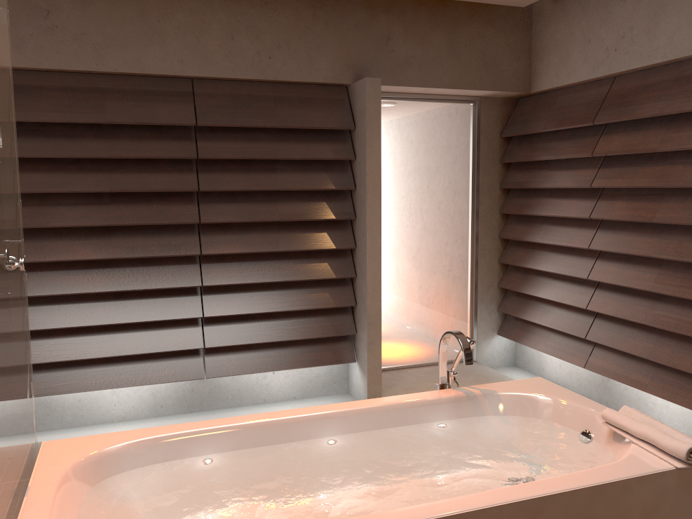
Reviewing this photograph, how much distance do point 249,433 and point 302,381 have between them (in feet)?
6.39

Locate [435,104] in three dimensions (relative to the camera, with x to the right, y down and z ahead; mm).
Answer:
(649, -1124, 4496)

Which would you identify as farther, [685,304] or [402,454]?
[685,304]

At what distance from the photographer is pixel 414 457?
2140 mm

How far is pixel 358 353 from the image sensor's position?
4.08m

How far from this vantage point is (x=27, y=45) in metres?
3.34

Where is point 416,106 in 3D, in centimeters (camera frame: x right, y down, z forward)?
(51, -110, 445)

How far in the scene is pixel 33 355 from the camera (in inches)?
136

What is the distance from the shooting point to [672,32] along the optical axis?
10.7ft

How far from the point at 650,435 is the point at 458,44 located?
3.00 m

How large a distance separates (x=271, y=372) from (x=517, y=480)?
7.78 ft

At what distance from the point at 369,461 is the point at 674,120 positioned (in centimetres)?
249

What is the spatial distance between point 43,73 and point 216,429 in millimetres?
2384

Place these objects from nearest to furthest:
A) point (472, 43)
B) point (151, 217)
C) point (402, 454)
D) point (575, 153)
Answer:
point (402, 454) → point (151, 217) → point (575, 153) → point (472, 43)

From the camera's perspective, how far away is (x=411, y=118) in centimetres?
444

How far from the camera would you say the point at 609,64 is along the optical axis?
3.70 metres

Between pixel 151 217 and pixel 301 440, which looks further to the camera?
pixel 151 217

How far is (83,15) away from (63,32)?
142 millimetres

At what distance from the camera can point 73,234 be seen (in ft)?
11.5

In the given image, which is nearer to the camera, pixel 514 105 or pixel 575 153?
pixel 575 153

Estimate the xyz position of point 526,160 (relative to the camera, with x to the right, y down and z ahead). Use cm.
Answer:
(128, -70, 439)

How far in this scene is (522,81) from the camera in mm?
4390

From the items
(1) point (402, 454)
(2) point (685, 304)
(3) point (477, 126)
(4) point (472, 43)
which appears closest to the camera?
(1) point (402, 454)
